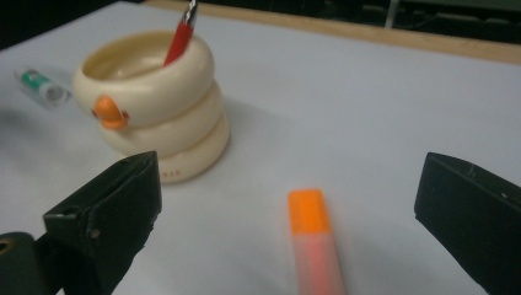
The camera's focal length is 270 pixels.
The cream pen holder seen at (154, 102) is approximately 86 mm in width.
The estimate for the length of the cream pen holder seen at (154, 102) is 124 mm.
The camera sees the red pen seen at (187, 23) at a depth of 187 mm.
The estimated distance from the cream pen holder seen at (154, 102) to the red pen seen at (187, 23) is 63 mm.
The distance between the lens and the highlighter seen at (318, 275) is 155 mm.
